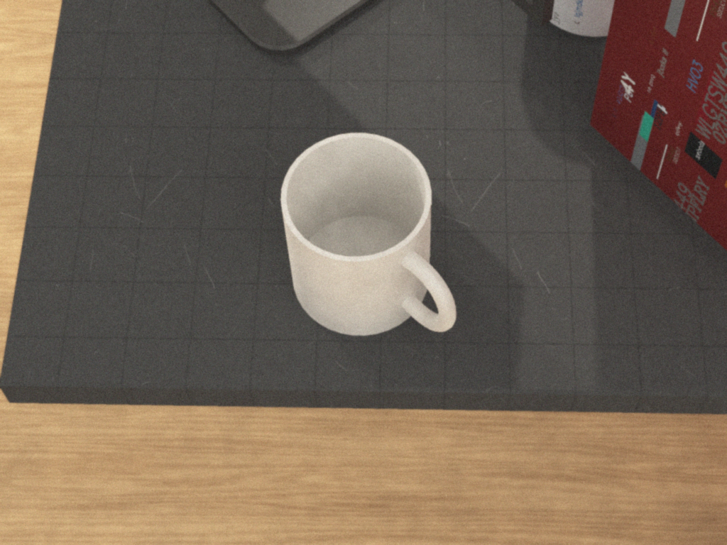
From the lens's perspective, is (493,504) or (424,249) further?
(493,504)

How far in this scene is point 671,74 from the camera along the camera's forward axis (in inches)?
31.73

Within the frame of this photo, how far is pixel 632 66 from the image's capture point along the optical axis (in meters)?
0.835

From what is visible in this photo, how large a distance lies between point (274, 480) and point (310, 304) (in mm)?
661

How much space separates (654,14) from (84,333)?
0.381 meters

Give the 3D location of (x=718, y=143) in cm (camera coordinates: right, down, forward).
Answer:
(20.2, -7.3, 80.9)

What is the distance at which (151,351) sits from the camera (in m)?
0.851

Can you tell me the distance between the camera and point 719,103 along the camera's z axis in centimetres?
78.4

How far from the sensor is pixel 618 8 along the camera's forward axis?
2.662ft

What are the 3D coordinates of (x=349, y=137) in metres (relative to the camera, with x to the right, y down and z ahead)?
(-0.008, -0.077, 0.810)

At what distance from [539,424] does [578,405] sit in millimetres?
653

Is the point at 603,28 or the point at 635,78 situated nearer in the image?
the point at 635,78

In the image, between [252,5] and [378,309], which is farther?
[252,5]

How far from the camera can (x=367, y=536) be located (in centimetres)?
143.9

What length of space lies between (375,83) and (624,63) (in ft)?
0.579

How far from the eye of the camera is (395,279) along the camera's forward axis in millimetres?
802

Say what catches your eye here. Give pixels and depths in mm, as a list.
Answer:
- mug (358, 218): 886 mm

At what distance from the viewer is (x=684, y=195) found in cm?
87.5
